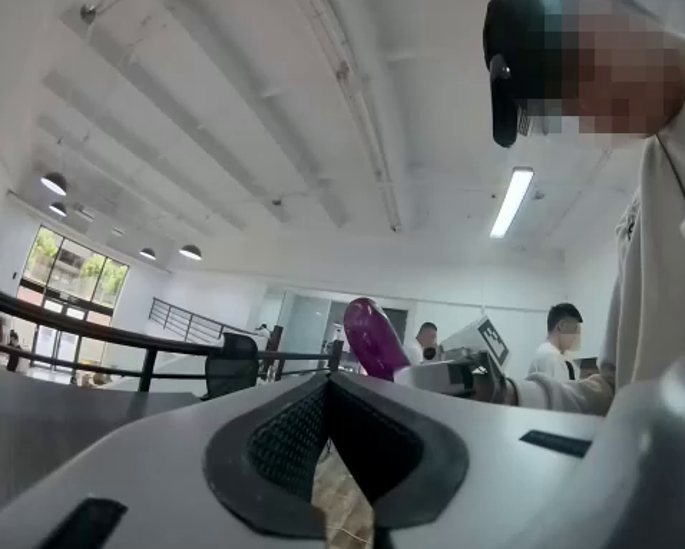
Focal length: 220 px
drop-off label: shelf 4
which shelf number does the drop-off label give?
The label says shelf 4.
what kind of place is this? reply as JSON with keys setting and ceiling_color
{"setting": "indoor open workspace", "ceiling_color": "white"}
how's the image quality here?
Bright but a bit soft, wide-angle distortion
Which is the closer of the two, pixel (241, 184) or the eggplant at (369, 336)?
The eggplant at (369, 336)
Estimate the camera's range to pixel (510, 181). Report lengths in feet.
5.3 feet
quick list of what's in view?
Gripper jaws, a shiny purple object, a few people, a mesh-backed chair, railings, hanging lamps, a ceiling light and tall windows.
